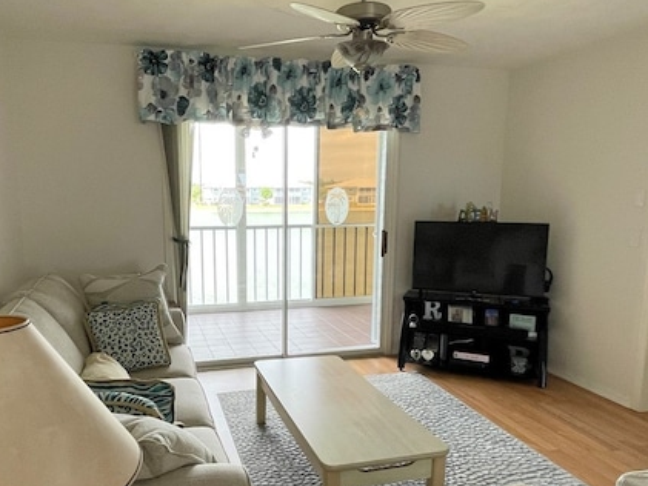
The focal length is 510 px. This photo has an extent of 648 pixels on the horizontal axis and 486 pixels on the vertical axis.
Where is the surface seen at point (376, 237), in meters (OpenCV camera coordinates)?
(0.43, -0.04, 4.39)

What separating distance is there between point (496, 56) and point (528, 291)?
1762mm

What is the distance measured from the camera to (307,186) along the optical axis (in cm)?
509

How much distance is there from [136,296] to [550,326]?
10.3 ft

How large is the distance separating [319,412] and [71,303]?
4.92 ft

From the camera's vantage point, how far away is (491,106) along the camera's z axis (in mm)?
4483

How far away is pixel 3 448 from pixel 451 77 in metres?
4.26

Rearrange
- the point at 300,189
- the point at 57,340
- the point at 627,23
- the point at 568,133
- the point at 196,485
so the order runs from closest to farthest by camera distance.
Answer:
the point at 196,485 < the point at 57,340 < the point at 627,23 < the point at 568,133 < the point at 300,189

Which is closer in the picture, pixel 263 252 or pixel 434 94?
pixel 434 94

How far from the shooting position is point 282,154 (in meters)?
4.07

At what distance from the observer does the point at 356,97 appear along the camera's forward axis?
4013mm

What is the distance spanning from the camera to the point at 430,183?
4.36m

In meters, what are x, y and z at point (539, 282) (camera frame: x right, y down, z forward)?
(1.57, 0.30, 3.87)

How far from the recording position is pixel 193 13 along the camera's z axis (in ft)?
9.44

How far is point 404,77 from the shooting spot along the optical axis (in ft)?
13.4

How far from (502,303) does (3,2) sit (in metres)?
3.69

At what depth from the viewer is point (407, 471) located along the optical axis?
2.00 meters

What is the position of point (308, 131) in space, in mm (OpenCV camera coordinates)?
(-142, -927, 4334)

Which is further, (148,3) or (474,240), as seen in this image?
(474,240)

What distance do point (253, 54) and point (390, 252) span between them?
1882 mm

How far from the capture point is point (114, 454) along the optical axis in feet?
2.60

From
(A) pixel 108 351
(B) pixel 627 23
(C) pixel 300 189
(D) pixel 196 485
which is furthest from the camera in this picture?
(C) pixel 300 189

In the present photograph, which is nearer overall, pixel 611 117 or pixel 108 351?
pixel 108 351
